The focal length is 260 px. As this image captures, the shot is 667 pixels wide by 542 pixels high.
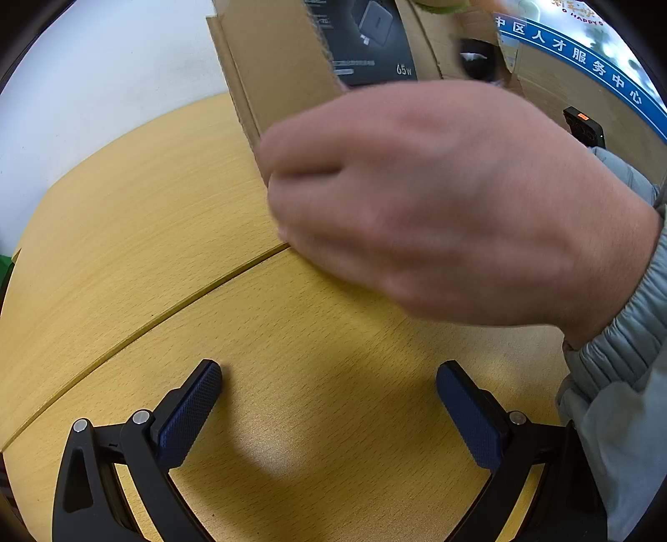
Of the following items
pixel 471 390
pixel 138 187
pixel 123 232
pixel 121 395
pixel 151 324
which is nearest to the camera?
pixel 471 390

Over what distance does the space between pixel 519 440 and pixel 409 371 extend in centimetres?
6.7

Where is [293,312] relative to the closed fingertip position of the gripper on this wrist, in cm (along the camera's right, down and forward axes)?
(-1.8, -2.2, 0.1)

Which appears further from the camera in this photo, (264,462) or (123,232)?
(123,232)

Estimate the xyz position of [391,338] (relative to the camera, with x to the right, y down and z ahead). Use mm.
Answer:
(31, 24, 122)

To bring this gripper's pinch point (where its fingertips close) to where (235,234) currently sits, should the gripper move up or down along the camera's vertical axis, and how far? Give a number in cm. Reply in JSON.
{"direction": "up", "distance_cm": 7.2}

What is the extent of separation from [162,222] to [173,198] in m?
0.037

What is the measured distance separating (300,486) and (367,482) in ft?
0.091

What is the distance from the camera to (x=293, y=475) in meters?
0.085

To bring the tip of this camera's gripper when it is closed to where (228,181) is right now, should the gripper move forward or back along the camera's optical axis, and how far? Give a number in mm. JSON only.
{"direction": "forward", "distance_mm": 80}

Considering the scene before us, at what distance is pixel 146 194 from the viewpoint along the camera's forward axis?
213 mm

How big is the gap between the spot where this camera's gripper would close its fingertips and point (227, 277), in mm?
75

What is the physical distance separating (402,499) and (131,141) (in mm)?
707

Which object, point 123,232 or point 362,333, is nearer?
point 362,333

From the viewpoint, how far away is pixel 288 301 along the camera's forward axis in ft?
0.443

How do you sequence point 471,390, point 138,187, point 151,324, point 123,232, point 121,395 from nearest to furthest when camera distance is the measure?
point 471,390 → point 121,395 → point 151,324 → point 123,232 → point 138,187

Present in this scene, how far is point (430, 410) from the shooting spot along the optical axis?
100 millimetres

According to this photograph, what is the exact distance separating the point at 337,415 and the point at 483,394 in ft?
0.198

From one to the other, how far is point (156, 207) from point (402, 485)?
0.906ft

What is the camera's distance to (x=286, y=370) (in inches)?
4.45

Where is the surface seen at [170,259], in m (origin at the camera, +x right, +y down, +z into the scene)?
(-0.110, -0.020, 0.154)

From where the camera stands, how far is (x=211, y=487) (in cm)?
7.8

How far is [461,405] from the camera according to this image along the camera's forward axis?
76 mm

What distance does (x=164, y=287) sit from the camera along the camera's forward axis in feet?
0.460

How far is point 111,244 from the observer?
0.169 m

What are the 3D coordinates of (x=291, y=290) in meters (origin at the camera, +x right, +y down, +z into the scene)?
(-0.021, 0.001, 0.139)

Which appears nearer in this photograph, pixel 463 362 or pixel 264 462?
pixel 264 462
